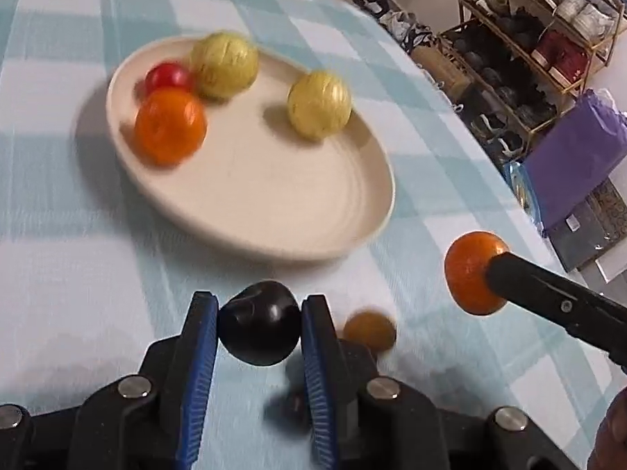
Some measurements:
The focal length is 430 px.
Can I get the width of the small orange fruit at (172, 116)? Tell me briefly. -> Roughly 51 mm.
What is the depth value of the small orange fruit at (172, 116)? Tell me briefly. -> 262 mm or so.
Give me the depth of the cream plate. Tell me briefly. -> 305 mm or so.
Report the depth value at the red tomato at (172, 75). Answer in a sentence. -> That's 303 mm.
